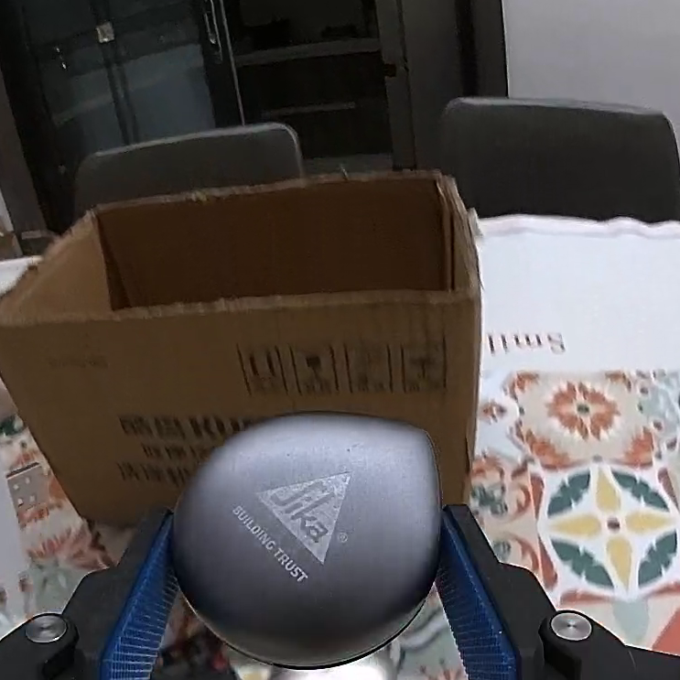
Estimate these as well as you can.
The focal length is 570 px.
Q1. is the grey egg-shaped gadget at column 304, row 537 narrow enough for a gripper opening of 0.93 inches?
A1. nope

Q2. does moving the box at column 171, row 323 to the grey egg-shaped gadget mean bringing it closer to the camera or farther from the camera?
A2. closer

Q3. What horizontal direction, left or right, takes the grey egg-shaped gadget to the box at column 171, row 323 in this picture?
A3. left

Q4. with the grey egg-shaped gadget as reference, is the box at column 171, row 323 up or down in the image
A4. up

